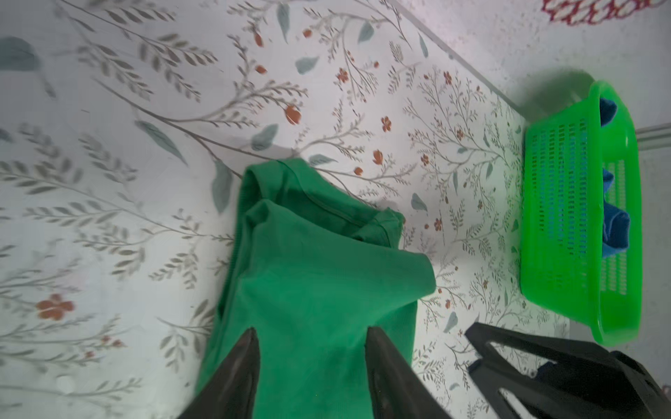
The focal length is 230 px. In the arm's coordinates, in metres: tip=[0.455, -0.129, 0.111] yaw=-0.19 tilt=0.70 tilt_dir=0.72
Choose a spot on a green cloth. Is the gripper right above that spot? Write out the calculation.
Green cloth: pixel (322, 278)
Where the gripper would land: (269, 300)
Error right in the image ≈ 0.031 m
Error up in the image ≈ 0.012 m
Image right, in the arm's axes = (cos(yaw), sin(yaw)) = (cos(-0.19), sin(-0.19)) = (0.982, -0.189)
Image up, in the arm's axes = (-sin(yaw), cos(yaw)) = (0.189, 0.982)
Move = error right × image right + error up × image up = 0.031 × (0.982, -0.189) + 0.012 × (0.189, 0.982) = (0.033, 0.006) m
New position = tip + move = (0.455, -0.129) + (0.033, 0.006) = (0.488, -0.123) m
Distance to move = √(0.033² + 0.006²) = 0.034 m
Lined up (within 0.02 m)? 0.034 ≥ 0.02, so no
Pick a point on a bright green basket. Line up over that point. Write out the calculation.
Bright green basket: pixel (588, 287)
Where the gripper would land: (269, 300)
Error right in the image ≈ 0.442 m
Error up in the image ≈ -0.035 m, ignoring height (the point only appears above the landing spot because of the viewpoint)
Image right, in the arm's axes = (cos(yaw), sin(yaw)) = (cos(-0.19), sin(-0.19)) = (0.982, -0.189)
Image up, in the arm's axes = (-sin(yaw), cos(yaw)) = (0.189, 0.982)
Move = error right × image right + error up × image up = 0.442 × (0.982, -0.189) + (-0.035) × (0.189, 0.982) = (0.427, -0.118) m
New position = tip + move = (0.455, -0.129) + (0.427, -0.118) = (0.882, -0.247) m
Distance to move = √(0.427² + (-0.118)²) = 0.443 m
Lined up before moving (within 0.02 m)? 0.443 ≥ 0.02, so no
